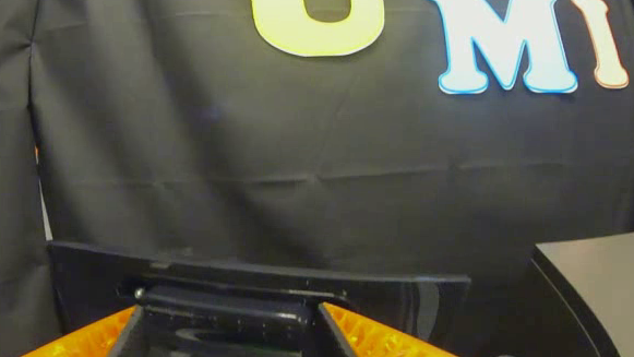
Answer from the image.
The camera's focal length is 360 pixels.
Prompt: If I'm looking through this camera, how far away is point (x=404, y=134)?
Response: Approximately 0.724 m.

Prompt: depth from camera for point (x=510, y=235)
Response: Approximately 0.755 m.

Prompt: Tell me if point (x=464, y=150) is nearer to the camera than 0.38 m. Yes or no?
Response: no

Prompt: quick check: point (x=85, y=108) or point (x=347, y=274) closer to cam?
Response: Point (x=347, y=274).

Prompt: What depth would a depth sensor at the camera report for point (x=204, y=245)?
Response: Roughly 0.722 m from the viewpoint.

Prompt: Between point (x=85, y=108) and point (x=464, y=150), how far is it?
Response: I get 0.802 m.

